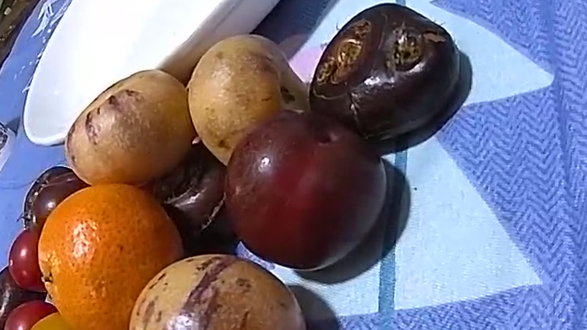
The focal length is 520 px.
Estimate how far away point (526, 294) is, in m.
0.094
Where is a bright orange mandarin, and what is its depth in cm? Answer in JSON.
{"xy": [109, 257], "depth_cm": 13.7}
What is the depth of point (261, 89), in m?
0.141
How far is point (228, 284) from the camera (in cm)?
11.3
